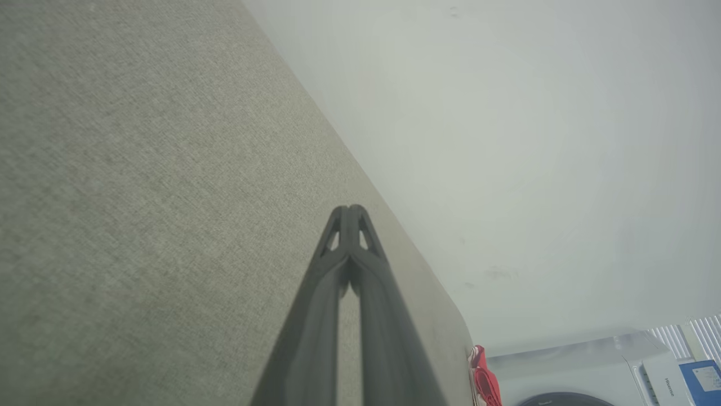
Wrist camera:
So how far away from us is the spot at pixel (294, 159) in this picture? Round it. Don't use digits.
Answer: Twenty-nine centimetres.
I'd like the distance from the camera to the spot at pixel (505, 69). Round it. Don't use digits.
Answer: Fifty-four centimetres.
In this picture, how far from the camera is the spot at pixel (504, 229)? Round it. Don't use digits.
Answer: Seventy-six centimetres.
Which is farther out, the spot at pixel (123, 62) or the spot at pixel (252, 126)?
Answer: The spot at pixel (252, 126).
